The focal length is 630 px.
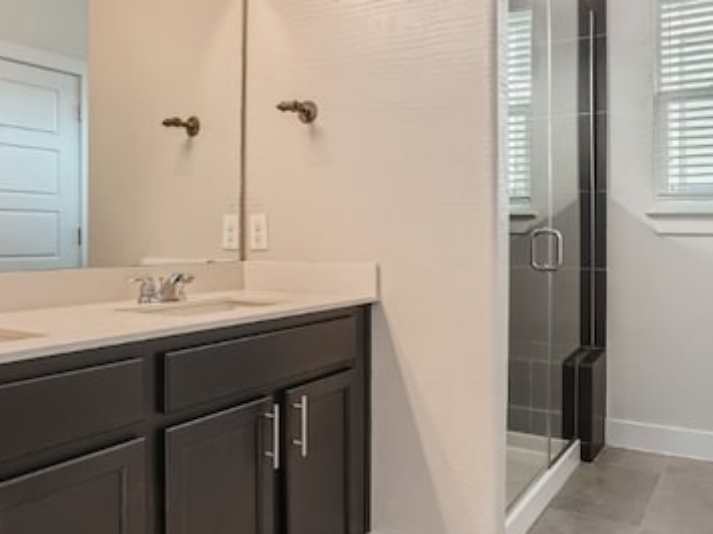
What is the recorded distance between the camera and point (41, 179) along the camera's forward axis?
5.84ft

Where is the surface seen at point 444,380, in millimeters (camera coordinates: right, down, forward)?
(270, 339, 1898)

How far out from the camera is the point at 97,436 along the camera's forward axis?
126 cm

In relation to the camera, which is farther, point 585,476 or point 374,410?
point 585,476

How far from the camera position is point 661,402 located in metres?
3.02

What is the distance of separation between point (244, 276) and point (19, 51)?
98 cm

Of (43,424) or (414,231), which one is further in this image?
(414,231)

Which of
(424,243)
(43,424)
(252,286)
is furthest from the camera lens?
(252,286)

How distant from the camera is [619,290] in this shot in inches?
122

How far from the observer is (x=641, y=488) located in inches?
102

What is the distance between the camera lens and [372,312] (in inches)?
79.5

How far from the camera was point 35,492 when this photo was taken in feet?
3.79

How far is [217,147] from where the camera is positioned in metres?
2.21

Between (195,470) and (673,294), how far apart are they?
244 centimetres

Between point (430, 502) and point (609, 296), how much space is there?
5.56 ft

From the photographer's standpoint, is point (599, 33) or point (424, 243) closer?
point (424, 243)

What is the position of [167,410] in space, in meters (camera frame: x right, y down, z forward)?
(-0.40, 0.30, 1.39)

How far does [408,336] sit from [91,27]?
1.30 metres

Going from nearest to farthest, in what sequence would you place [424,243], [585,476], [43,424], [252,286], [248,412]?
[43,424]
[248,412]
[424,243]
[252,286]
[585,476]

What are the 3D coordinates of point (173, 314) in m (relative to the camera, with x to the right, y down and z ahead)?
(-0.50, 0.13, 1.78)

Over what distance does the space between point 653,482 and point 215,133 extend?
2.28 metres

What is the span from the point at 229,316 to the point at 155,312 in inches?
13.7

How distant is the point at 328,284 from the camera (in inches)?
82.5
